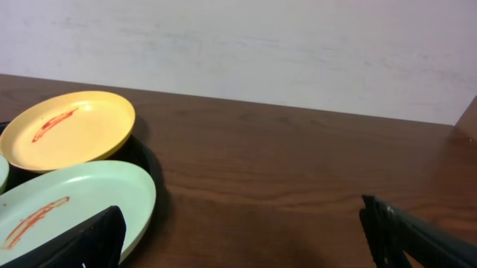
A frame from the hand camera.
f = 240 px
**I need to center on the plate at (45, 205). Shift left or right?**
Left, I think.

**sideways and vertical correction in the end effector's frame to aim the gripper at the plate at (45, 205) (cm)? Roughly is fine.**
Shift 22 cm to the left and 12 cm down.

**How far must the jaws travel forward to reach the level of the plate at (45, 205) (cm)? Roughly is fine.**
That'd be 14 cm.

